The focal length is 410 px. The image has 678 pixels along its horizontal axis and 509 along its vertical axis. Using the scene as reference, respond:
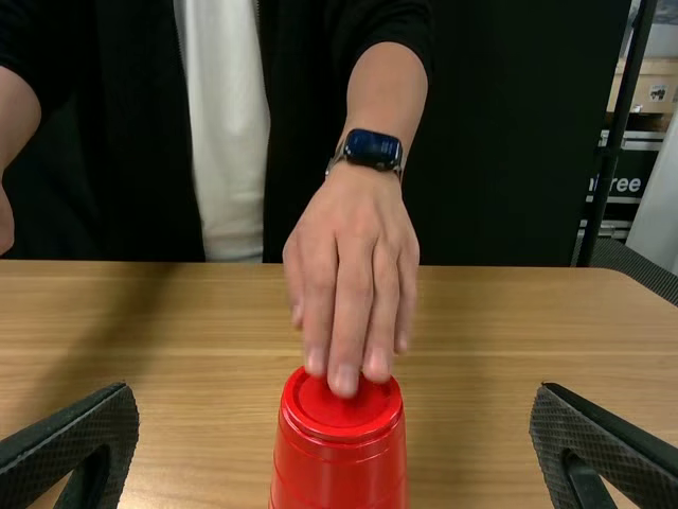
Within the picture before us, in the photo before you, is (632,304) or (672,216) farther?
(672,216)

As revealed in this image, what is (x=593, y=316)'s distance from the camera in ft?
1.661

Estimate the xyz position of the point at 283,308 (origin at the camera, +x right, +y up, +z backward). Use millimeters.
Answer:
(-61, -65, -516)

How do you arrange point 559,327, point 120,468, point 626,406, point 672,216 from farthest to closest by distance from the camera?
1. point 672,216
2. point 559,327
3. point 626,406
4. point 120,468

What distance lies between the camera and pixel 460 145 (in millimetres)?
751

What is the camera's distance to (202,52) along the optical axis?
535 mm

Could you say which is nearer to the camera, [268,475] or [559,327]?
[268,475]

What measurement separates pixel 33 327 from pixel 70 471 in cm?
49.5

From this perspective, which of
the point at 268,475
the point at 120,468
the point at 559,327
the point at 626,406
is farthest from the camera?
the point at 559,327

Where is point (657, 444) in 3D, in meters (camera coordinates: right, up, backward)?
(0.050, -0.029, -0.063)

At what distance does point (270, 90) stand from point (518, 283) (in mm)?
444

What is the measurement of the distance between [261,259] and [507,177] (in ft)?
1.605

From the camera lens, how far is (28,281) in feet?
1.873

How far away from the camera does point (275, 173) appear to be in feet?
2.001

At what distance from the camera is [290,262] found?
0.253m

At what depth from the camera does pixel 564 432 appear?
0.265 feet

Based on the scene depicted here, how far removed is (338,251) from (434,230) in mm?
603

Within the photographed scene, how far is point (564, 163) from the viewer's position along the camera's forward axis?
0.783 m

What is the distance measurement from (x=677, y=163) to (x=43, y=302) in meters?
2.281

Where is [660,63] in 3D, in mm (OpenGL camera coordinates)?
(1458, 859, -1810)

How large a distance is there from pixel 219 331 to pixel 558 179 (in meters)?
0.695

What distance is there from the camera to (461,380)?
39.5 centimetres

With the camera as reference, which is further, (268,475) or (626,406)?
(626,406)
